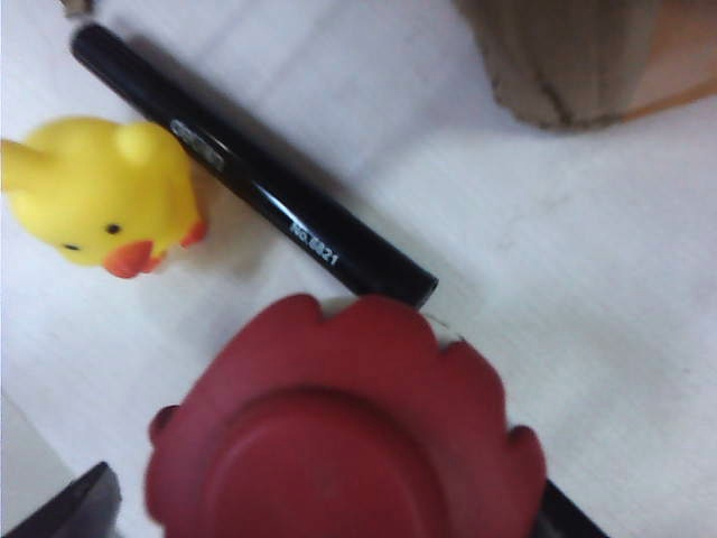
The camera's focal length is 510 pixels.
Query: which direction should the robot hand go, and how much, to face the cap at <346, 447> straight on
Answer in cm.
Result: right 0.7 centimetres / up 2.2 centimetres
